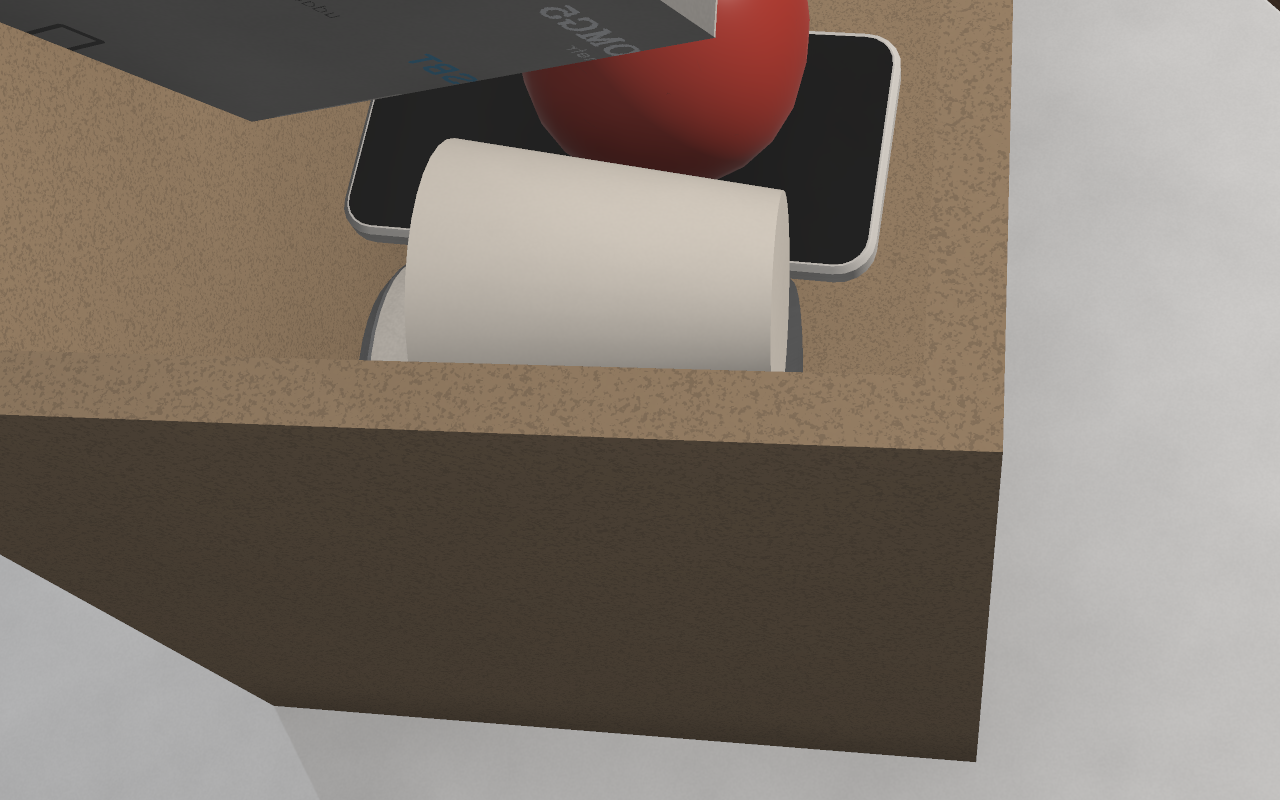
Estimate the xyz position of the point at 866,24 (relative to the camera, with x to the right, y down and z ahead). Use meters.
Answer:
(0.074, -0.123, 0.497)

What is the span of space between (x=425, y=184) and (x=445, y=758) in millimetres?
178

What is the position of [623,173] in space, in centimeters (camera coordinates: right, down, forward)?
(-0.4, -5.0, 33.3)

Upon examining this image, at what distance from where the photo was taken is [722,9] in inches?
13.12

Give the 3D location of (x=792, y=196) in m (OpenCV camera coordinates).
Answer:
(0.039, -0.052, 0.389)

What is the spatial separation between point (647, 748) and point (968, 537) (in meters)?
0.20

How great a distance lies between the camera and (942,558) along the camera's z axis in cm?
24.6

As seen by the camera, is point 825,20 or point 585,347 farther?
point 825,20

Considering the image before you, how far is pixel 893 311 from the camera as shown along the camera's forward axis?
1.486 ft

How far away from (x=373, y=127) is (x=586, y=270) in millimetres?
130

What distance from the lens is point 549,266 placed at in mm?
318

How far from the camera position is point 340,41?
0.933 feet

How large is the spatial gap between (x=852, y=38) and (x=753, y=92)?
0.07m

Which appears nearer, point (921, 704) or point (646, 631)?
point (646, 631)

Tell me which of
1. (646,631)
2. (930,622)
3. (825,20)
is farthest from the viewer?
(825,20)

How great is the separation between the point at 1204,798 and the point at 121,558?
0.885 ft

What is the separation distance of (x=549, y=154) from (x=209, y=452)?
130mm

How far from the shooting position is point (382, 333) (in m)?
0.40

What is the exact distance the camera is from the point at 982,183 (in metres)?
0.22

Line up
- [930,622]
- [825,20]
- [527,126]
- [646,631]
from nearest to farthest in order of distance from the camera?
[930,622]
[646,631]
[527,126]
[825,20]

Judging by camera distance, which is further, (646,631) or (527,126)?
(527,126)

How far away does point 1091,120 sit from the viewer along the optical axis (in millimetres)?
470

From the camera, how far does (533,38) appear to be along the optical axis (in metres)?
0.28
